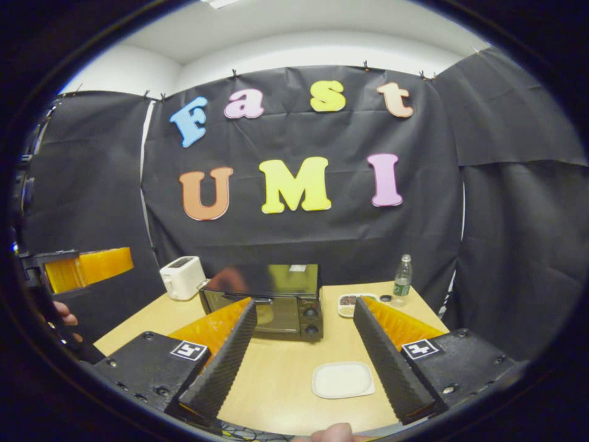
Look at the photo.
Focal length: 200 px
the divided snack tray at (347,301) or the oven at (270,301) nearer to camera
The oven
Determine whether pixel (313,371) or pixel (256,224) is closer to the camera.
Pixel (313,371)
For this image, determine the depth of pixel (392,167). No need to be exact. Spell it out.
Ninety-four centimetres
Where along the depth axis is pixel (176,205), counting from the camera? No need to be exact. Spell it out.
Ninety-six centimetres
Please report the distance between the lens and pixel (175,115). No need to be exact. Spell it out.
Eighty-seven centimetres
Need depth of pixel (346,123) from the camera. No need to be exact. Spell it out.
Ninety-seven centimetres
